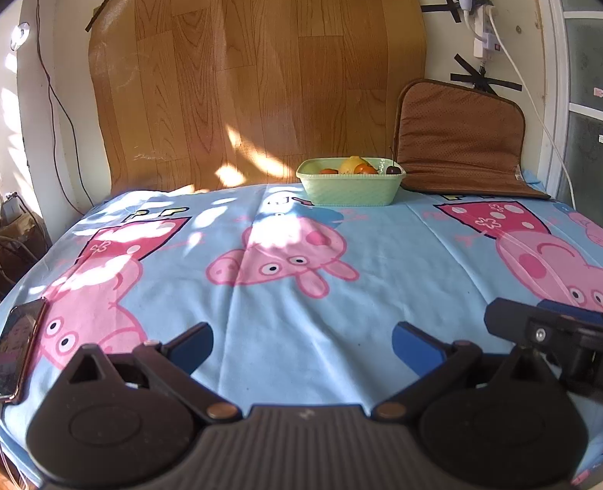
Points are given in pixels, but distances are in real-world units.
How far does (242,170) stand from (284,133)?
0.123 meters

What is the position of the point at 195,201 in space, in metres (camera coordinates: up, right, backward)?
(0.084, -0.205, -0.523)

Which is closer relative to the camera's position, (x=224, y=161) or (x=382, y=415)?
(x=382, y=415)

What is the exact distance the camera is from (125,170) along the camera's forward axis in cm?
59.7

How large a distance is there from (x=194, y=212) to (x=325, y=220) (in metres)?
0.227

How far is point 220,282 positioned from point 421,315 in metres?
0.190

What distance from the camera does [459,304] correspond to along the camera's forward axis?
0.226 metres

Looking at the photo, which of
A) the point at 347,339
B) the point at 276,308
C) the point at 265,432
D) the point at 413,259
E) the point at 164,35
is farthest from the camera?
the point at 164,35

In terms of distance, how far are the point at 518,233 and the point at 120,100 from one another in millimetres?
819

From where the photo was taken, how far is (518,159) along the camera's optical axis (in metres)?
0.575

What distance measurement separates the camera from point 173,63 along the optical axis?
1.571 ft

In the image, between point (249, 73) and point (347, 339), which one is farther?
point (249, 73)

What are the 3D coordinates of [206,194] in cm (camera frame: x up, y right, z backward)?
(10.4, -19.5, -55.7)

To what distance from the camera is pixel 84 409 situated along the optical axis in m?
0.046

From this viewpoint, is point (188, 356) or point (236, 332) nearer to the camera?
point (188, 356)

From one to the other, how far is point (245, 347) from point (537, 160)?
869 mm

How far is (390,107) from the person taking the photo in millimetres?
547

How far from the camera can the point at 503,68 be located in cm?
47.1

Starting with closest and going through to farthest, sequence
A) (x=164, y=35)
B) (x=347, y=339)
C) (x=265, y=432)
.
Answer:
1. (x=265, y=432)
2. (x=347, y=339)
3. (x=164, y=35)

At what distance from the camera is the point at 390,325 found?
21.4 cm

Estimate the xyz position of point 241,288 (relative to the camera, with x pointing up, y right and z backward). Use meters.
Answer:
(-0.041, -0.058, -0.267)

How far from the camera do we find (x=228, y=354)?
0.201 metres

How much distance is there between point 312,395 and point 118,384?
138 millimetres
